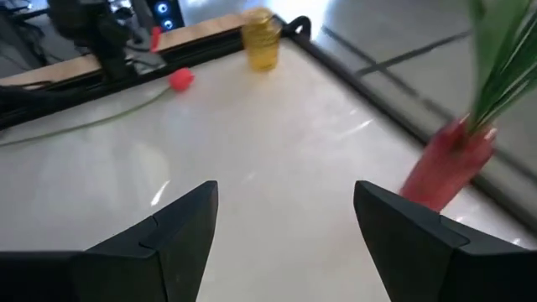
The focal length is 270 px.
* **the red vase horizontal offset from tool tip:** right: 15.4 cm
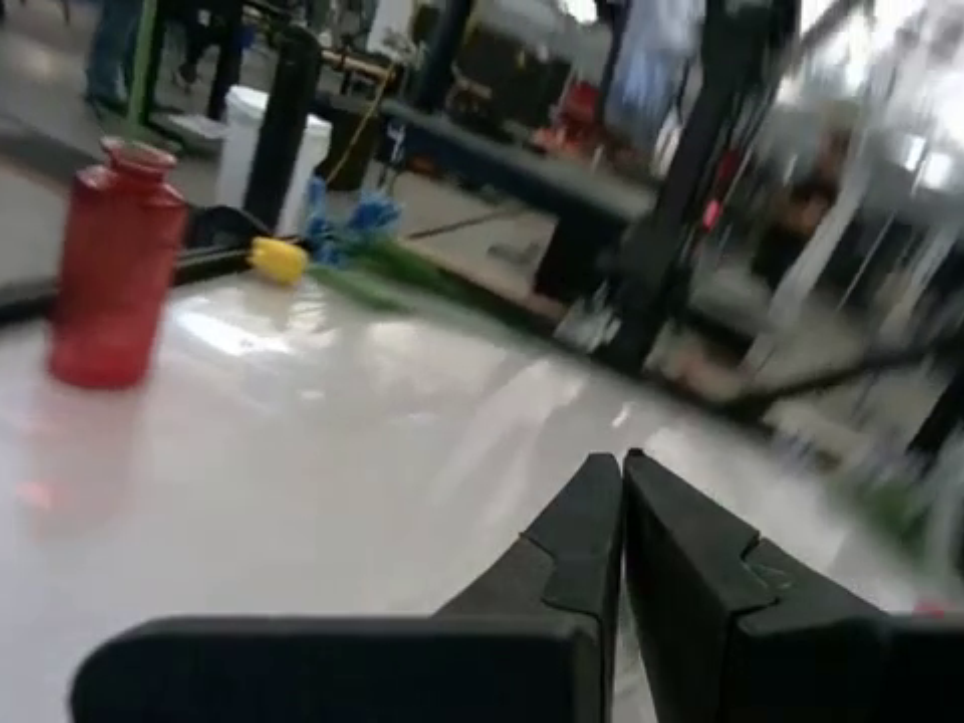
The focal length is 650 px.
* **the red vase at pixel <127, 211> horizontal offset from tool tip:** left: 23.9 cm
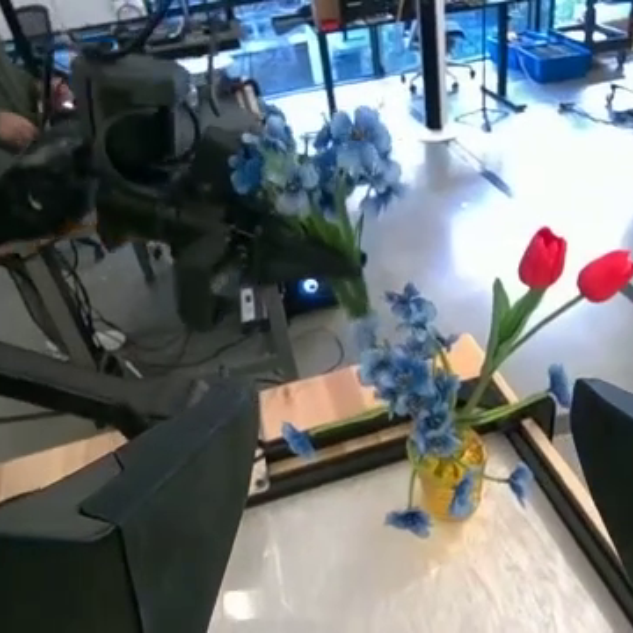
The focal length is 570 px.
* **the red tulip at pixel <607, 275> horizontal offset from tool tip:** right: 16.9 cm
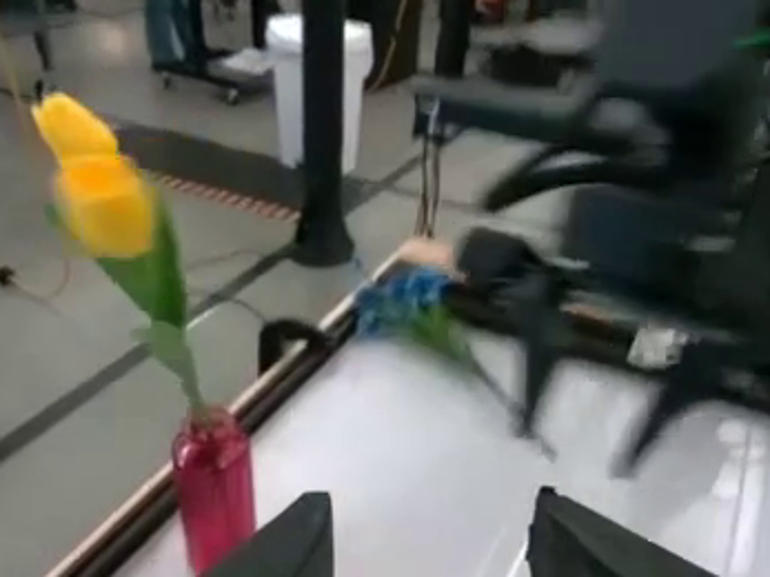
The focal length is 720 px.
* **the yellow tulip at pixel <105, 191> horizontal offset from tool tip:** left: 11.7 cm
